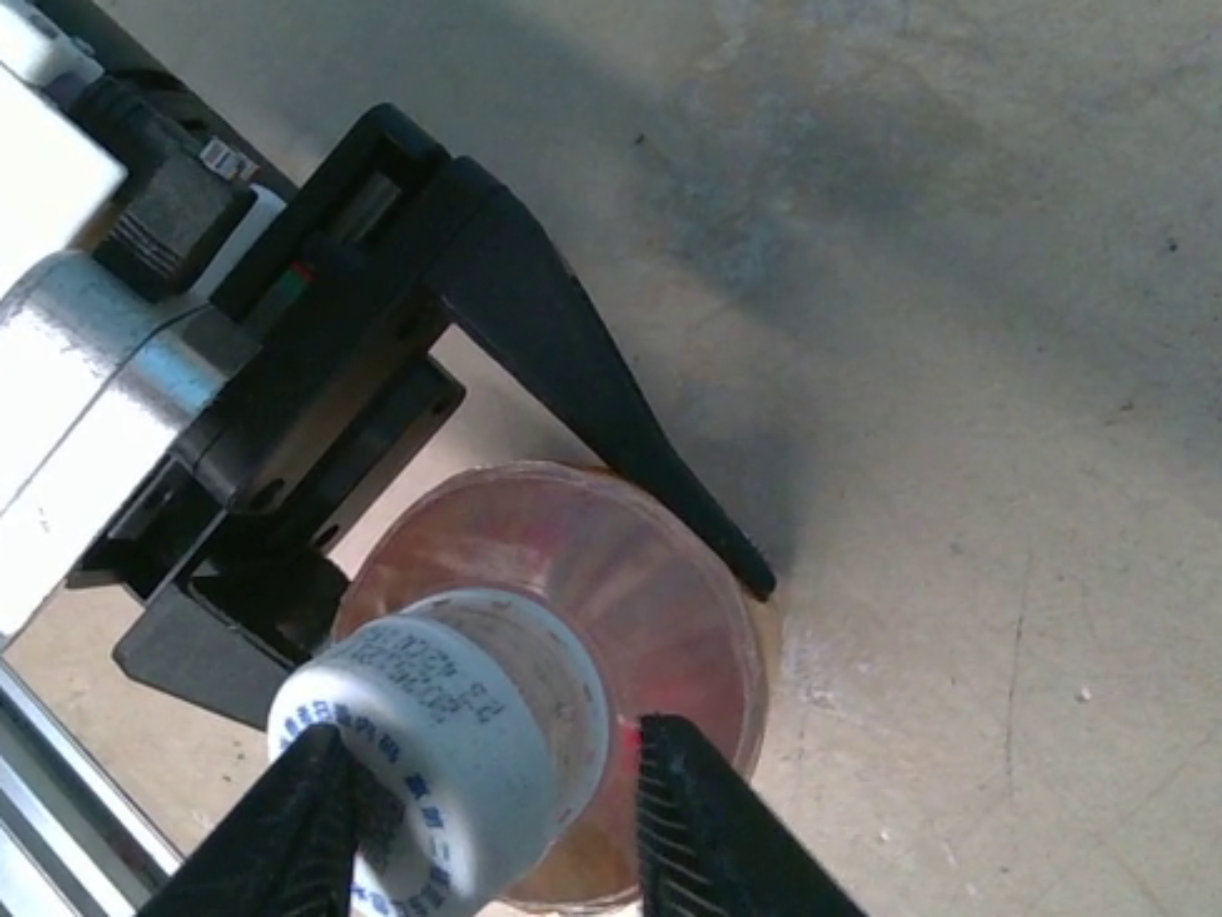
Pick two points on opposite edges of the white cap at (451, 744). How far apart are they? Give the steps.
True size: about 2.9 cm
Edges: (381, 620), (524, 873)
Apparent size = sqrt((524 - 381)^2 + (873 - 620)^2) = 291 px
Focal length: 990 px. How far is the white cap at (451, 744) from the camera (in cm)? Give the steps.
Distance = focal length * true size / apparent size = 990 * 2.9 / 291 = 9.9 cm
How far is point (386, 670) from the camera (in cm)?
9.8
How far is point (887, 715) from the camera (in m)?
0.252
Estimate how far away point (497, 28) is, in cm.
30.9
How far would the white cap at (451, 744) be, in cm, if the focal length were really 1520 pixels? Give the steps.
Distance = focal length * true size / apparent size = 1520 * 2.9 / 291 = 15.1 cm
